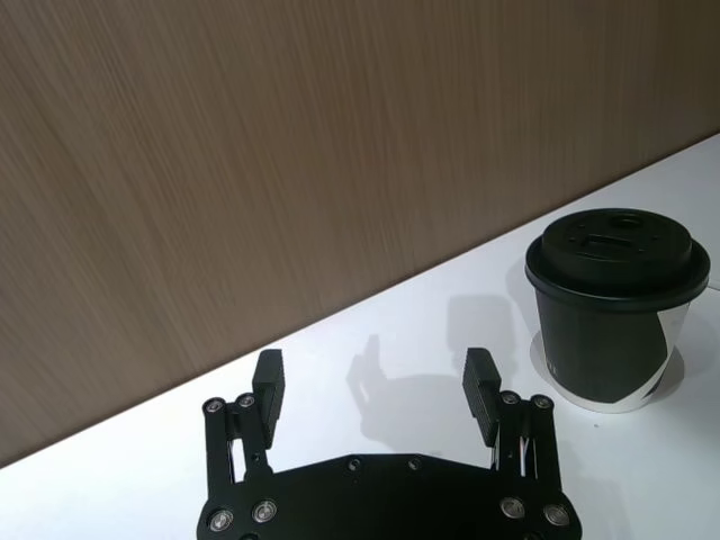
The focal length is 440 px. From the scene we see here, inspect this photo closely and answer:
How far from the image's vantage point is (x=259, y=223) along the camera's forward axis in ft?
1.191

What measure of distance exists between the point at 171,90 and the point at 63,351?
0.687 ft

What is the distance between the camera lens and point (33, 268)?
30.1 cm

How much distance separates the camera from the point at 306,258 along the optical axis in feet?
1.296

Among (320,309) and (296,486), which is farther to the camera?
(320,309)

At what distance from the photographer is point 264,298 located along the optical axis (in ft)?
1.285

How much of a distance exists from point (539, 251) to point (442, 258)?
221mm

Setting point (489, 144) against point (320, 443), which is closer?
point (320, 443)

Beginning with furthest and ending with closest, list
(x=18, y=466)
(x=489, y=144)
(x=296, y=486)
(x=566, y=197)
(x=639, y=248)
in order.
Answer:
(x=566, y=197)
(x=489, y=144)
(x=18, y=466)
(x=639, y=248)
(x=296, y=486)

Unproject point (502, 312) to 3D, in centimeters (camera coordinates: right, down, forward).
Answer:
(12.2, 3.4, 37.5)

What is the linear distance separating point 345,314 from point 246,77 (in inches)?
8.65

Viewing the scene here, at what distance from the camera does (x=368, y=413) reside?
1.017 feet

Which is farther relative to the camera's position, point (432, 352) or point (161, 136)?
point (432, 352)

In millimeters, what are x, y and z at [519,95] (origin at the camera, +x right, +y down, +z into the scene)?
(158, -174, 433)

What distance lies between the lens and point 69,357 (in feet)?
1.097

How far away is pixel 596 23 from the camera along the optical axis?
0.441 metres

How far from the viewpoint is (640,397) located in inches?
10.18

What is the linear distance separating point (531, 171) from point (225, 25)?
1.110ft

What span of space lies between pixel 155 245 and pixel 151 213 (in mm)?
25

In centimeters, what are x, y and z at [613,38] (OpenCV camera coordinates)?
(26.7, -24.5, 45.9)

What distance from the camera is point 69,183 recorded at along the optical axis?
0.293 meters

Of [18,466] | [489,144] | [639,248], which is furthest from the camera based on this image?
[489,144]

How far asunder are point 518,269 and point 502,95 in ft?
0.554
